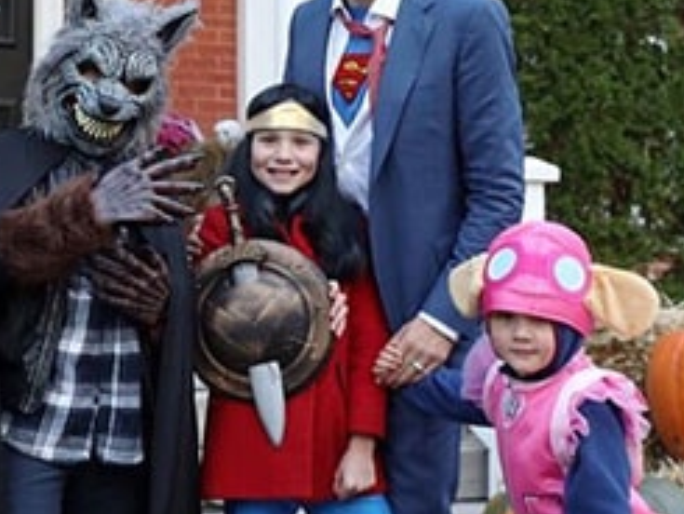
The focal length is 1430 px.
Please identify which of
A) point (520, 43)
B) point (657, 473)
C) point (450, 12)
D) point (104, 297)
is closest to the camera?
point (104, 297)

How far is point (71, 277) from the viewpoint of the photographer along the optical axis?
276 cm

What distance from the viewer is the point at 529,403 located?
112 inches

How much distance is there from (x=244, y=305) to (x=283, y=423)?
26cm

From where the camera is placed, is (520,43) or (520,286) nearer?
(520,286)

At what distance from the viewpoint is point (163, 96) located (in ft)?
9.26

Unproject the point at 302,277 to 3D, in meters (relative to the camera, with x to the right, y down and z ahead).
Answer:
(-0.08, 0.04, 2.92)

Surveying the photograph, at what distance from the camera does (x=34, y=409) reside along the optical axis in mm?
2709

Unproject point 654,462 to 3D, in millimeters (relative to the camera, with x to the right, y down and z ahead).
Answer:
(1259, 840, 5968)

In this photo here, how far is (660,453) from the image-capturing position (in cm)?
602

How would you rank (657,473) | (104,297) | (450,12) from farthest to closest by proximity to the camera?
(657,473) > (450,12) > (104,297)

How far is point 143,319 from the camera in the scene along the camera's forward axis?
2753mm

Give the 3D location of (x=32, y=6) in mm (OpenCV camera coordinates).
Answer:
(-1711, -1385, 7851)

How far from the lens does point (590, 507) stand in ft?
8.91

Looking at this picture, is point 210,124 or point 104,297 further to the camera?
point 210,124

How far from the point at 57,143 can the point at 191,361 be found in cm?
51

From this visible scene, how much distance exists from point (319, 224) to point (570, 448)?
0.72m

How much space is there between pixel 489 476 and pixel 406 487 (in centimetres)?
272

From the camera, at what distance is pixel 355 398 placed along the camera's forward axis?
303cm

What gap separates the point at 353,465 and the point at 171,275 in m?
0.57

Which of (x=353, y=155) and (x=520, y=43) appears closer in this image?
(x=353, y=155)

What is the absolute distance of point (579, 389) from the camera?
2.77 metres

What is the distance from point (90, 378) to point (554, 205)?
4847 mm
